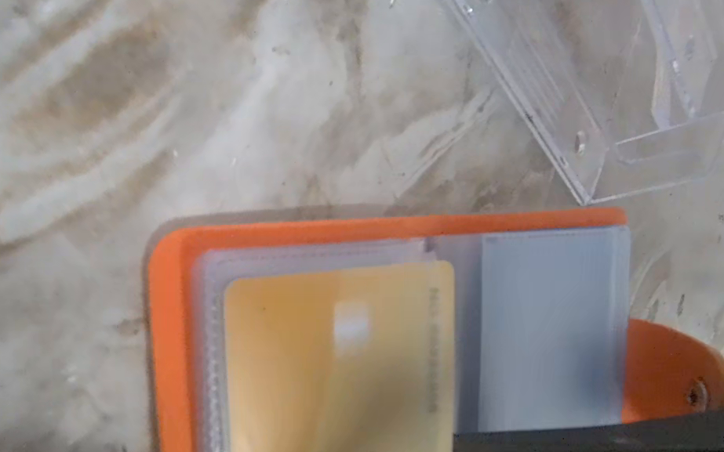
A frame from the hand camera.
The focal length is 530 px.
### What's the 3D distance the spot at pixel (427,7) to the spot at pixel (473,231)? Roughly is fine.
50 millimeters.

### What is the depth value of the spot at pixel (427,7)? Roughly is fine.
143 millimeters.

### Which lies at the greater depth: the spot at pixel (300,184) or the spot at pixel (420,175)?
The spot at pixel (420,175).

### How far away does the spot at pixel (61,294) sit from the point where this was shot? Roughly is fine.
73 millimeters.

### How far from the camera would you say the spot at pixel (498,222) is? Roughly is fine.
150 millimeters.

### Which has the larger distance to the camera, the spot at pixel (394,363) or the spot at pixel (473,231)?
The spot at pixel (473,231).

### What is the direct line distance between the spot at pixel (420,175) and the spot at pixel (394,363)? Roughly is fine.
49 millimeters.

